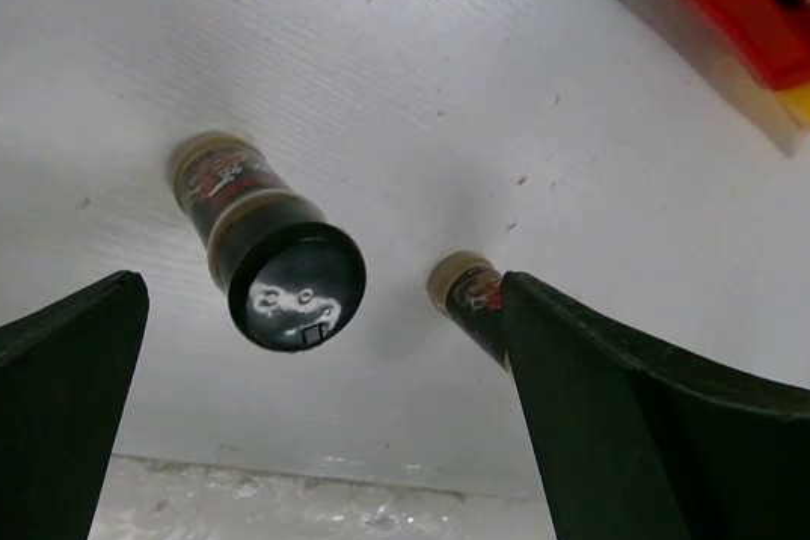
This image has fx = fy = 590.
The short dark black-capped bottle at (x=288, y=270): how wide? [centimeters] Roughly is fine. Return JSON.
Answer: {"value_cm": 4}
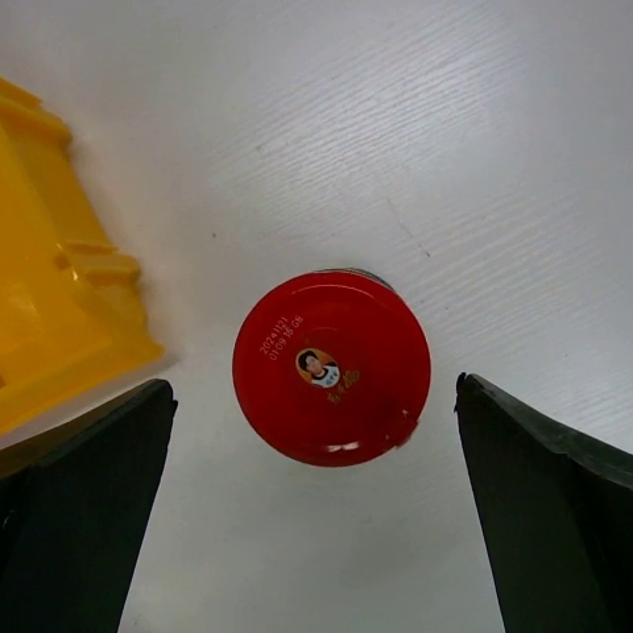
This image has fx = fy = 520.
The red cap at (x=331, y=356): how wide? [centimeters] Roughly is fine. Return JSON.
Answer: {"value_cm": 6}
